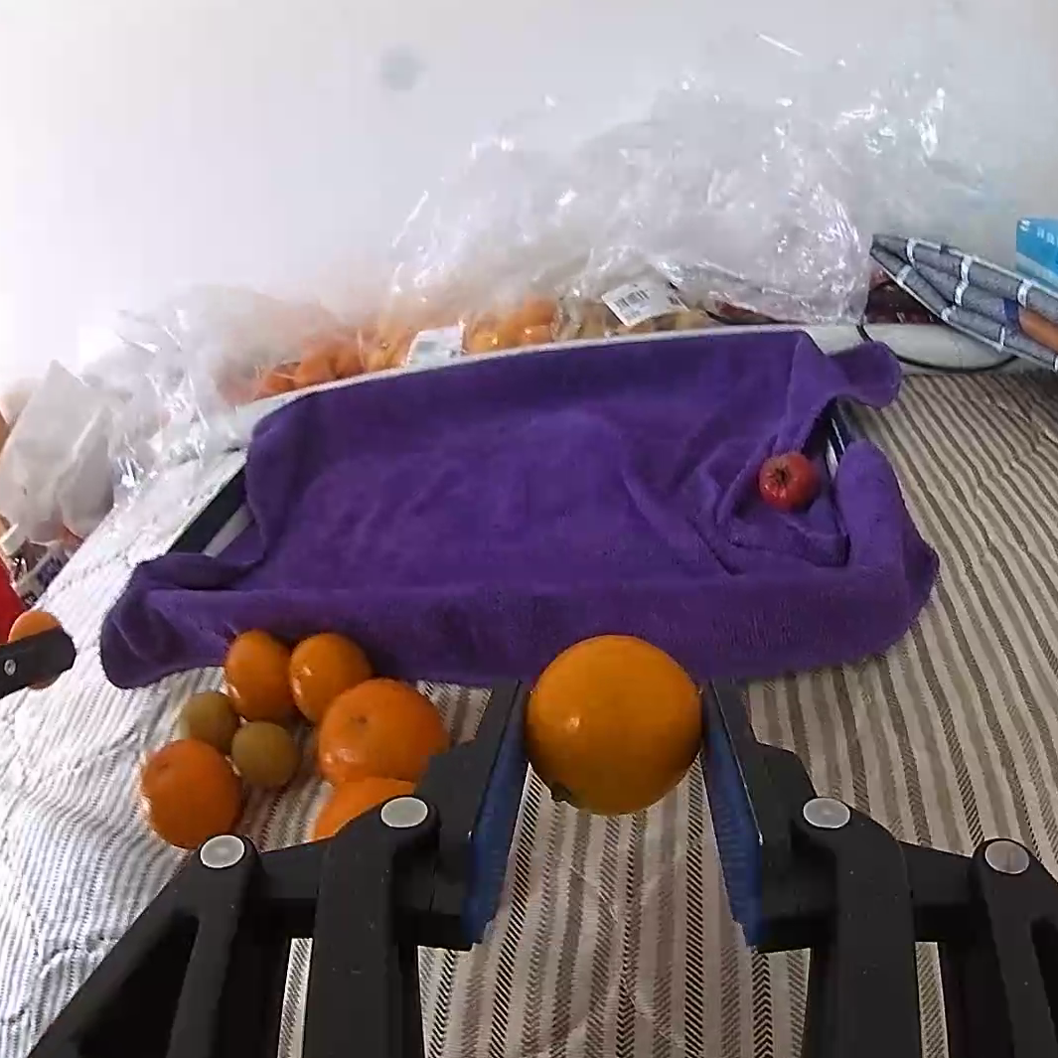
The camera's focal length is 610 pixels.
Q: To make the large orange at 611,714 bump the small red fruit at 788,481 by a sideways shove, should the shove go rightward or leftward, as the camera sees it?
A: Rightward
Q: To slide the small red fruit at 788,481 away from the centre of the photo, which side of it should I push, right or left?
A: Left
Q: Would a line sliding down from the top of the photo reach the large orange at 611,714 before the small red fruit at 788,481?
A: No
